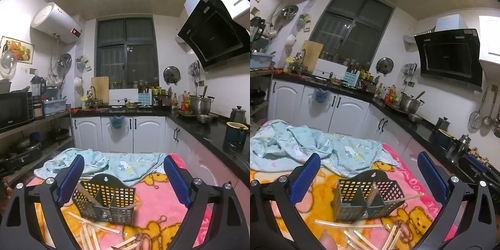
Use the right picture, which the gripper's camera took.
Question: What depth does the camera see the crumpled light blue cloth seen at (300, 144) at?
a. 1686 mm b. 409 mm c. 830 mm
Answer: b

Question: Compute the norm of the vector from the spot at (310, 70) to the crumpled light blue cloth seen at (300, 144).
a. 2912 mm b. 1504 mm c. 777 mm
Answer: b

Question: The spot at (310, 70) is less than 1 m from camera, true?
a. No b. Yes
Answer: a

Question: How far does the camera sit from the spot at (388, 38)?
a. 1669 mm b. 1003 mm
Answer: a

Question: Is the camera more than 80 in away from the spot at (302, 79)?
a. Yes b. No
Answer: b

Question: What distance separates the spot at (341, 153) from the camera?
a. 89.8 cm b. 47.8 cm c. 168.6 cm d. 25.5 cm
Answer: b

